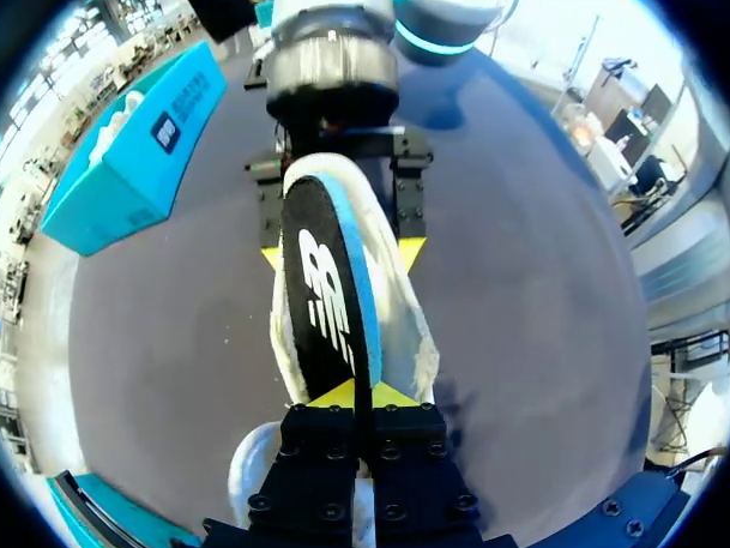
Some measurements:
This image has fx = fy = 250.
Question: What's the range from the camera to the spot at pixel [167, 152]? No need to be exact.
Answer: 24 cm

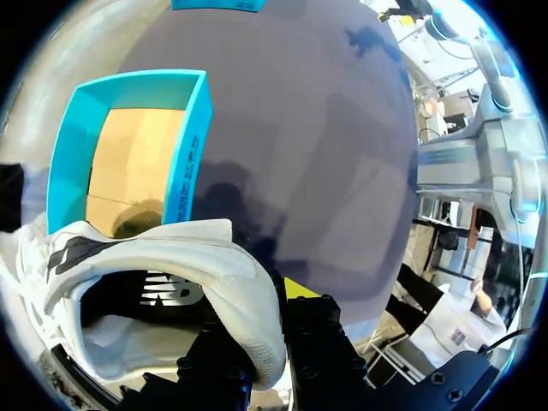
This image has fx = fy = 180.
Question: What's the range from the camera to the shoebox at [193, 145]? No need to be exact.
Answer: 25 cm

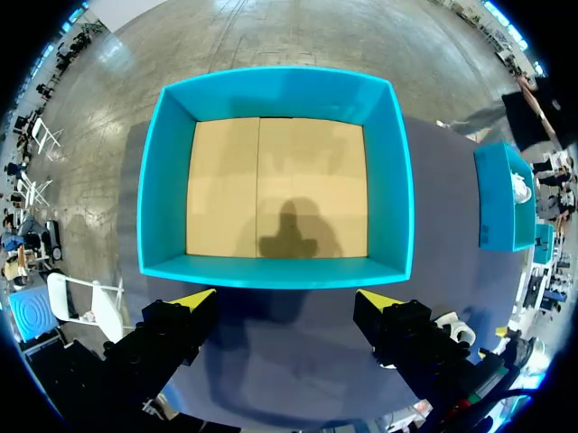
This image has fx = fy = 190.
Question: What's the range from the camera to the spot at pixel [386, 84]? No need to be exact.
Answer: 21 cm

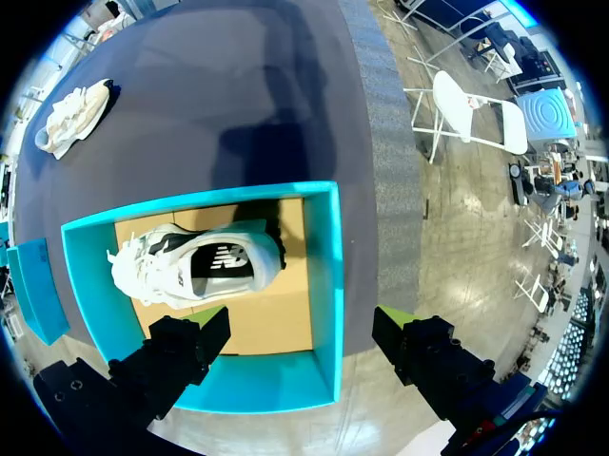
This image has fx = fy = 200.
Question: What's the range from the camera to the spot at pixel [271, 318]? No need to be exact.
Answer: 32 cm

